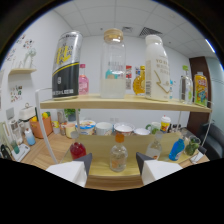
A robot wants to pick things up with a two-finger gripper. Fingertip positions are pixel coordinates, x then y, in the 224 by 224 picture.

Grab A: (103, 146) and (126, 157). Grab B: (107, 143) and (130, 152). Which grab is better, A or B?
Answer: B

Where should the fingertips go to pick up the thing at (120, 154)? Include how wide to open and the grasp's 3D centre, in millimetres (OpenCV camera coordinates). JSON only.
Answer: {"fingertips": [[103, 144], [133, 152]], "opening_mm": 67, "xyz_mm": [12, 74, 169]}

